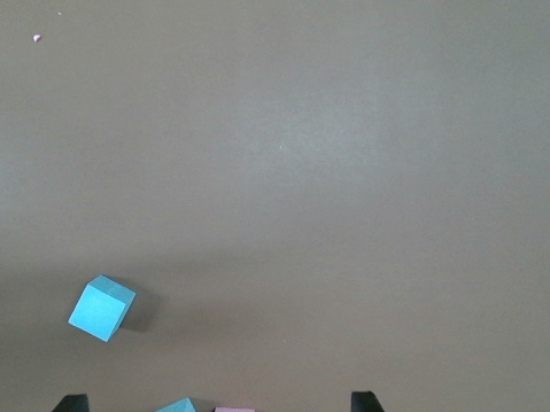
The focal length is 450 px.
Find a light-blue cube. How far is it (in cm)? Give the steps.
Position in the image: (103, 304)
Opposite edges: (88, 332), (115, 282)
Size in pixels = sqrt((115 - 88)^2 + (332 - 282)^2) = 57 px
True size: about 7.5 cm
Depth = focal length * true size / size in pixels = 450 * 7.5 / 57 = 59.2 cm
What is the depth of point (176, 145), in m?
0.627
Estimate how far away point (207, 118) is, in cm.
62.3
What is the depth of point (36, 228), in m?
0.639
